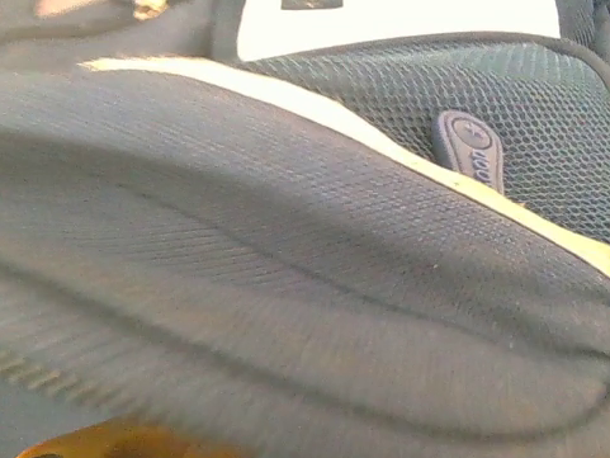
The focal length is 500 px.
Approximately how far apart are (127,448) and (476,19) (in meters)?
0.163

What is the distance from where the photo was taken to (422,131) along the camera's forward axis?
100 mm

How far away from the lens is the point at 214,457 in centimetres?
6.6

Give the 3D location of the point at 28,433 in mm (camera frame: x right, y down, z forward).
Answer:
(-88, 65, 164)

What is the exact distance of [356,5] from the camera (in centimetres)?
18.2

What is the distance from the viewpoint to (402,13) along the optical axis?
17.5 centimetres

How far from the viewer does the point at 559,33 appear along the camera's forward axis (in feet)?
0.515

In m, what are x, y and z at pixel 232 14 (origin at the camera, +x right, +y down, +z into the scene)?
(-0.028, -0.084, 0.194)

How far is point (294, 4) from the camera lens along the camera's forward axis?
0.188 metres

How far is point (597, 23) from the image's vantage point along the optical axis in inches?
6.41

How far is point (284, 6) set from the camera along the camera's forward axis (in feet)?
0.619
